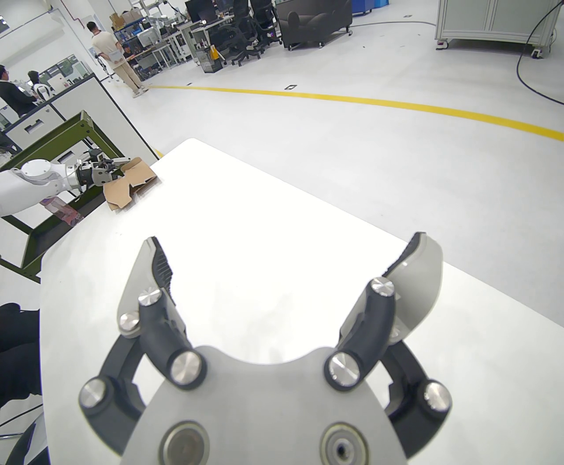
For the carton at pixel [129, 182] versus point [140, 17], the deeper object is point [140, 17].
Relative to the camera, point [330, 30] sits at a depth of 2.9 metres.
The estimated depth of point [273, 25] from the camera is 3.4 metres.
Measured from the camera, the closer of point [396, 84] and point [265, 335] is point [265, 335].
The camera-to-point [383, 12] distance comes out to 3.7 metres.
